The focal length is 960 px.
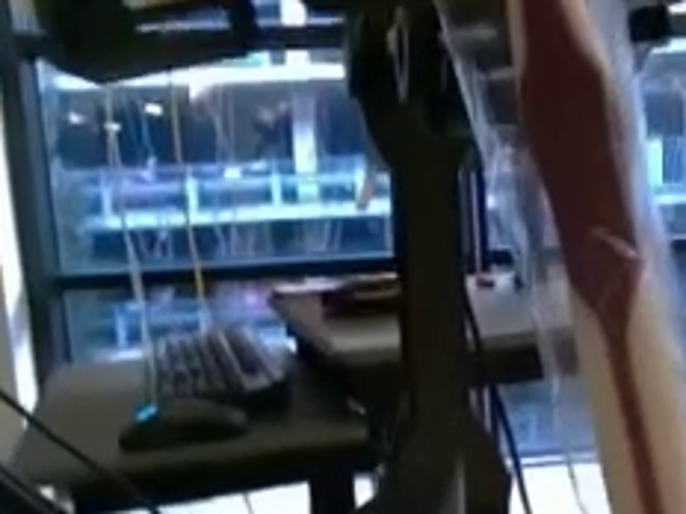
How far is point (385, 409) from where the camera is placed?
1.036 meters

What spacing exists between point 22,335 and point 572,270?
3611 mm

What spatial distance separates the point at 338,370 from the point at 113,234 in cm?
269.2

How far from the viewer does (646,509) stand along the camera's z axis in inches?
4.14

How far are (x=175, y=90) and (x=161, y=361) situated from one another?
238.6 centimetres

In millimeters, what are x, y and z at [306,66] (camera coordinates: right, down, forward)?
(-107, -667, 3546)

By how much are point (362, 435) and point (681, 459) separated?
935 millimetres

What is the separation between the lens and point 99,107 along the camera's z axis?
3656 millimetres

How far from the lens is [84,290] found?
3.671 meters

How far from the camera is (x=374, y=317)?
47.96 inches

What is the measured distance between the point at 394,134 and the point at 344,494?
0.579 m

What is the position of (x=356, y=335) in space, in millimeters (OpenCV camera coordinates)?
(20, 91, 1133)

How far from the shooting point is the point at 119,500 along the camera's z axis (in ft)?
3.101

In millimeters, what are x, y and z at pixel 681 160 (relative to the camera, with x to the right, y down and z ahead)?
(1271, -370, 3478)

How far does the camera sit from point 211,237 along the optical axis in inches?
142.45

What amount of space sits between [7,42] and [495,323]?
9.478 ft

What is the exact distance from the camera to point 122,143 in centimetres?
365.2

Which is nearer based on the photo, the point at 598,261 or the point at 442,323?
the point at 598,261

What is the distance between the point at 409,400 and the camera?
608 mm
